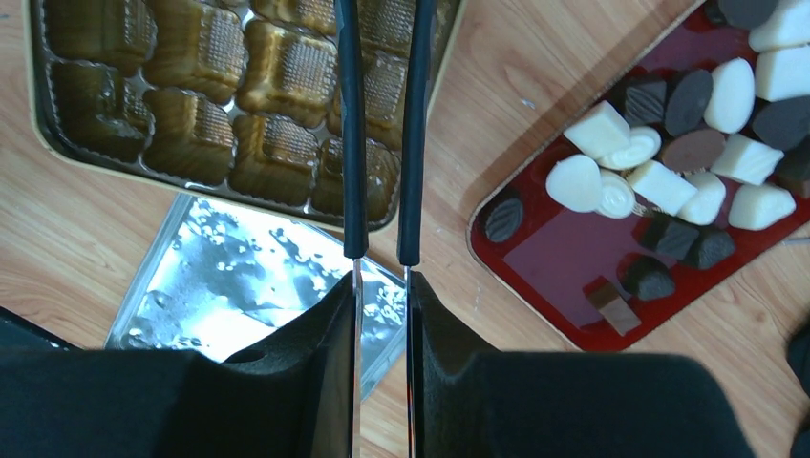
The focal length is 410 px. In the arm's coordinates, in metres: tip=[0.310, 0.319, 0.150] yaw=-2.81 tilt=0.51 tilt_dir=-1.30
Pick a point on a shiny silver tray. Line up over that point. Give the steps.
Shiny silver tray: at (240, 266)
Going straight down, the gripper lands at: (385, 213)
Error right in the picture ≈ -0.102 m
Error up in the picture ≈ -0.057 m
Picture right, in the arm's axes = (cos(yaw), sin(yaw)) = (cos(-2.81), sin(-2.81)) = (-0.946, -0.326)
Picture up, in the arm's axes = (-sin(yaw), cos(yaw)) = (0.326, -0.946)
Move = error right · picture right + error up · picture up = -0.102 · (-0.946, -0.326) + (-0.057) · (0.326, -0.946) = (0.078, 0.087) m
Target = tip + move = (0.310, 0.319) + (0.078, 0.087) = (0.388, 0.406) m
Distance to move = √(0.078² + 0.087²) = 0.117 m
Lined up before the move (within 0.02 m)? 0.117 ≥ 0.02, so no
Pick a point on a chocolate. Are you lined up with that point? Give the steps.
Chocolate: at (692, 152)
Going straight down, the gripper lands at: (385, 213)
Error right in the picture ≈ 0.184 m
Error up in the picture ≈ 0.028 m
Picture right, in the arm's axes = (cos(yaw), sin(yaw)) = (cos(-2.81), sin(-2.81)) = (-0.946, -0.326)
Picture up, in the arm's axes = (-sin(yaw), cos(yaw)) = (0.326, -0.946)
Move = error right · picture right + error up · picture up = 0.184 · (-0.946, -0.326) + 0.028 · (0.326, -0.946) = (-0.165, -0.086) m
Target = tip + move = (0.310, 0.319) + (-0.165, -0.086) = (0.145, 0.233) m
Distance to move = √((-0.165)² + (-0.086)²) = 0.186 m
Lined up (within 0.02 m)? 0.186 ≥ 0.02, so no
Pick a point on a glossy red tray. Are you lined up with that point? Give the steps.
Glossy red tray: at (569, 248)
Going straight down, the gripper lands at: (385, 213)
Error right in the picture ≈ 0.129 m
Error up in the picture ≈ -0.044 m
Picture right, in the arm's axes = (cos(yaw), sin(yaw)) = (cos(-2.81), sin(-2.81)) = (-0.946, -0.326)
Picture up, in the arm's axes = (-sin(yaw), cos(yaw)) = (0.326, -0.946)
Move = error right · picture right + error up · picture up = 0.129 · (-0.946, -0.326) + (-0.044) · (0.326, -0.946) = (-0.136, 0.000) m
Target = tip + move = (0.310, 0.319) + (-0.136, 0.000) = (0.174, 0.319) m
Distance to move = √((-0.136)² + 0.000²) = 0.136 m
Lined up (within 0.02 m)? 0.136 ≥ 0.02, so no
